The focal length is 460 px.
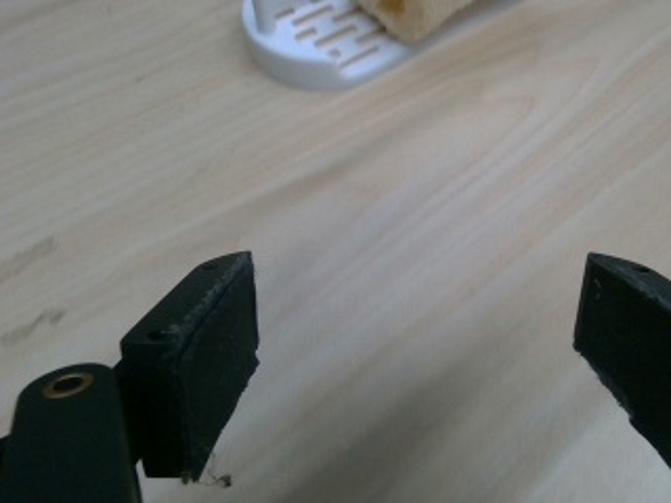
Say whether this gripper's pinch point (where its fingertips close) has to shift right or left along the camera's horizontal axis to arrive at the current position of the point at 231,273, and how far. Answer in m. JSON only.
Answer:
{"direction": "left", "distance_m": 0.040}

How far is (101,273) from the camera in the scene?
0.16 meters

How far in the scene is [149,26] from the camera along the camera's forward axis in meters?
0.21

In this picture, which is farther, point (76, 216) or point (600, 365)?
point (76, 216)

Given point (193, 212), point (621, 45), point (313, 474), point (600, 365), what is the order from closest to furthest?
point (600, 365) → point (313, 474) → point (193, 212) → point (621, 45)

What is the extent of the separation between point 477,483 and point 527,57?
0.571 ft

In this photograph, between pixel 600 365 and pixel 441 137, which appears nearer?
pixel 600 365

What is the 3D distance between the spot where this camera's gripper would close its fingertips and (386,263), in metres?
0.04

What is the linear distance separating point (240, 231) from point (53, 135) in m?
0.09

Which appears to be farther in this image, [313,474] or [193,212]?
[193,212]

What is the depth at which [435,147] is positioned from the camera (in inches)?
6.87

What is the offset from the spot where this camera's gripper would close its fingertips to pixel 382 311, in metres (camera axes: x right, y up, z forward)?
(-0.005, -0.012, 0.033)

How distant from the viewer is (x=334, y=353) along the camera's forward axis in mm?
140

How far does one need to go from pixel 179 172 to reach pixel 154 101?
0.04 metres

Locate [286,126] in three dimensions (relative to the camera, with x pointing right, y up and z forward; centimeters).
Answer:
(-1.9, 4.9, 18.3)

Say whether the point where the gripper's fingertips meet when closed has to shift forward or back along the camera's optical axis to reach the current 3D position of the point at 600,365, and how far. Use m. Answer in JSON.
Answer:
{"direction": "back", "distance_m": 0.026}

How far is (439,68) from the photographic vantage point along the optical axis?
194mm

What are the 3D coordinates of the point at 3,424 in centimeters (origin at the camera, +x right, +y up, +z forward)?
(-9.3, -4.9, 13.7)

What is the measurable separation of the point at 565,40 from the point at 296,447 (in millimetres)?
204

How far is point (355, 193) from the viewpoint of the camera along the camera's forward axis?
0.17m

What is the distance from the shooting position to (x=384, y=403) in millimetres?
132

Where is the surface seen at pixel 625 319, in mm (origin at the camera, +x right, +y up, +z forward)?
(53, -13, 79)

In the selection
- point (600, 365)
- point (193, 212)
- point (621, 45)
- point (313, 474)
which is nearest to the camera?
point (600, 365)

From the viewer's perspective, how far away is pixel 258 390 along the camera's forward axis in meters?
0.14

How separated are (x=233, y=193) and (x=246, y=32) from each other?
0.07 m

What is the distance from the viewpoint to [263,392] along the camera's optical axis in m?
0.14
